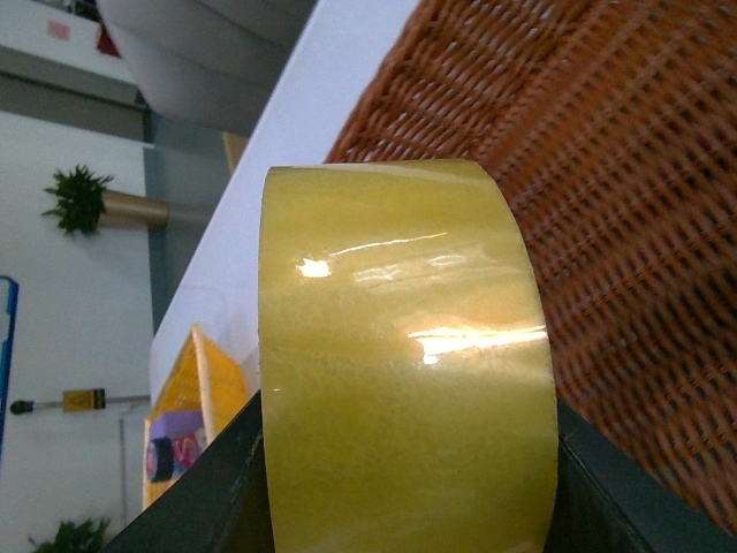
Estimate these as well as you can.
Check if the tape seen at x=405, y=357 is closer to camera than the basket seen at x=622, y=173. yep
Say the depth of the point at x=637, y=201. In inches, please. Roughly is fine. Around 7 in.
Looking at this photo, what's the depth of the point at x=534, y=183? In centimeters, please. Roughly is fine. 22 cm.
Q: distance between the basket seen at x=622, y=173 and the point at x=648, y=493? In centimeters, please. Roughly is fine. About 16 cm, straight-line.
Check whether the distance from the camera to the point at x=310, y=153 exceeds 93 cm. nope
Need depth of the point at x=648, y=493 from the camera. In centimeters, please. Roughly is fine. It's roughly 6 cm from the lens.
